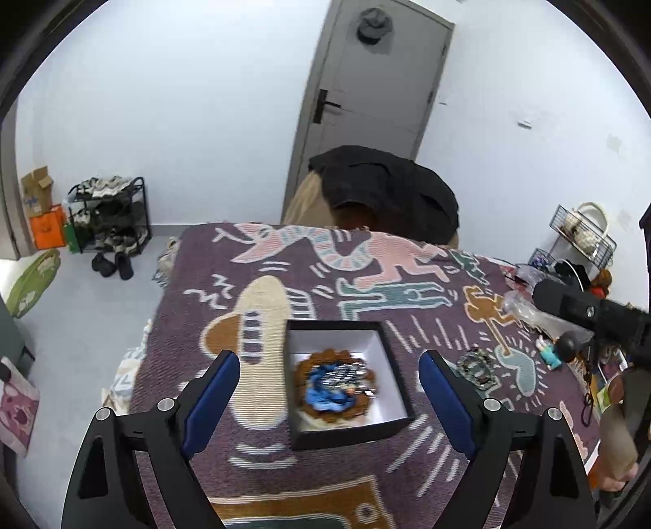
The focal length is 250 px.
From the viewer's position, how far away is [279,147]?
1417 millimetres

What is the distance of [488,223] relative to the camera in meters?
1.062

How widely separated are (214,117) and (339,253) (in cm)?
138.7

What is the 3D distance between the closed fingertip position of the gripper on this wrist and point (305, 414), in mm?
110

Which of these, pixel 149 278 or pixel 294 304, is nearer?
pixel 294 304

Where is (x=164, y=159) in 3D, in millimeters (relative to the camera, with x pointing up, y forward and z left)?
(806, 1236, 1067)

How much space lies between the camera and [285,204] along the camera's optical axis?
1.688m

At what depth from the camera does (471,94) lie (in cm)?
99.4

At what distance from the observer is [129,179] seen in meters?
1.170

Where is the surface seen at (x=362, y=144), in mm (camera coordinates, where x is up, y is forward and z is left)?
(945, 1510, -239)

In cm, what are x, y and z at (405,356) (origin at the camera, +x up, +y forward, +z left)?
(-9.7, 31.1, -10.2)

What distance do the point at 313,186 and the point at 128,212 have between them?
4.607 feet

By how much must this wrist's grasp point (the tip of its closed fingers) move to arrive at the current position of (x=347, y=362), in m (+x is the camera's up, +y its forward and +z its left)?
(-0.050, 0.129, -0.021)

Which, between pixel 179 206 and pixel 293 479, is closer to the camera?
pixel 293 479

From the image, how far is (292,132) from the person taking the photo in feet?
4.492

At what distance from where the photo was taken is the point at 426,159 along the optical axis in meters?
1.510

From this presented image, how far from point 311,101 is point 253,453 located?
1660 millimetres

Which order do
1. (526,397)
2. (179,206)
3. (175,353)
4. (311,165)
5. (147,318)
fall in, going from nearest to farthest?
(175,353), (526,397), (311,165), (147,318), (179,206)

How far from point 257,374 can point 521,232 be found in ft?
3.888

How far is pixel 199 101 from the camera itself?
1067 millimetres

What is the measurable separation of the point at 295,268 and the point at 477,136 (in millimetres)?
1363

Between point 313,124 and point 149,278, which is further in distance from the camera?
point 313,124

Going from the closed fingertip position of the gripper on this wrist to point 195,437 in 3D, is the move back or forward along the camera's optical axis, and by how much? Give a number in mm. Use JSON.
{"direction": "back", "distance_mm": 70}

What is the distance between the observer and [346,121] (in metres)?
1.385

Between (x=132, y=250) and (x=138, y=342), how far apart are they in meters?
0.748

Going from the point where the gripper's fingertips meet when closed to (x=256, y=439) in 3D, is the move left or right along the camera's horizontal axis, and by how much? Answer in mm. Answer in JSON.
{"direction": "left", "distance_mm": 66}

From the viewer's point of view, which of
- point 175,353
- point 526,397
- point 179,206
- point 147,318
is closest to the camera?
point 175,353
